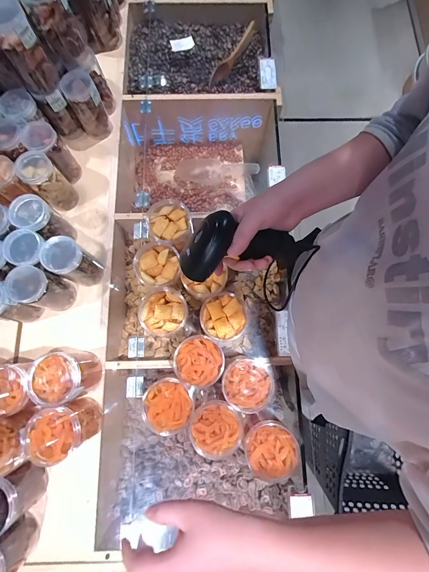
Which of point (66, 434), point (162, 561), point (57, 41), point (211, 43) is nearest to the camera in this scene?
point (162, 561)

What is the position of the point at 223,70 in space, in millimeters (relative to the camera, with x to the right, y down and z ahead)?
(26, -607, 781)

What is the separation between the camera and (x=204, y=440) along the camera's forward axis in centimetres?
45.0

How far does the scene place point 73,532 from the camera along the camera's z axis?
20.00 inches

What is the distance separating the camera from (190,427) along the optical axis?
449 mm

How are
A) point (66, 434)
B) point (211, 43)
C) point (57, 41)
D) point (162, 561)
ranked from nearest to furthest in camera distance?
point (162, 561) < point (66, 434) < point (57, 41) < point (211, 43)

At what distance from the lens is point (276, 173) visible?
25.71 inches

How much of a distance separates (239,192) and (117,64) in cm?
47.0

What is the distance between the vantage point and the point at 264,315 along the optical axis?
65.2 centimetres

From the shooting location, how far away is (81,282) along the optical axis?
0.572 metres

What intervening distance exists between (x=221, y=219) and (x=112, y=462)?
60.7 centimetres

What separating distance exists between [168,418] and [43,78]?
0.682m

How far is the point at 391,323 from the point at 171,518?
12.20 inches

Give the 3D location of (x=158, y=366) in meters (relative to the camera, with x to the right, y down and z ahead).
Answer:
(-0.112, 0.162, 0.559)

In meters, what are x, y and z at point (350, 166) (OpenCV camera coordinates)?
(0.176, -0.155, 0.361)

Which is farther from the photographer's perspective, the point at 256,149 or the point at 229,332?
the point at 256,149

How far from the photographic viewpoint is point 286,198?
347 millimetres

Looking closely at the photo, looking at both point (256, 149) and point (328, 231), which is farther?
point (256, 149)

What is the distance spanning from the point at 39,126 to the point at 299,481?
2.780 ft

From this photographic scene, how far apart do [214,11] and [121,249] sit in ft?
2.530

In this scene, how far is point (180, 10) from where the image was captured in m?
0.808

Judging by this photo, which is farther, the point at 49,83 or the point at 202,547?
the point at 49,83

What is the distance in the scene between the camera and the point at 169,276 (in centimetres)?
49.7
